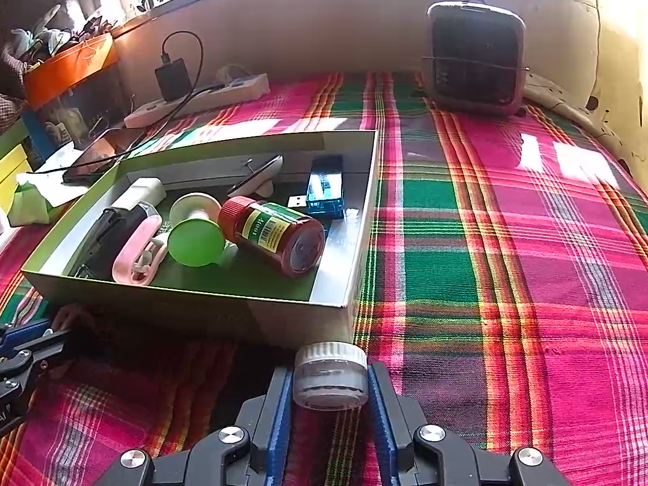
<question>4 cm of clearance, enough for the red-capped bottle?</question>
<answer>yes</answer>
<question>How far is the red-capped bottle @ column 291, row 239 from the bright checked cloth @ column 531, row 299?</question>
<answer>12.4 cm</answer>
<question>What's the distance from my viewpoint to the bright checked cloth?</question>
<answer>14.5 cm</answer>
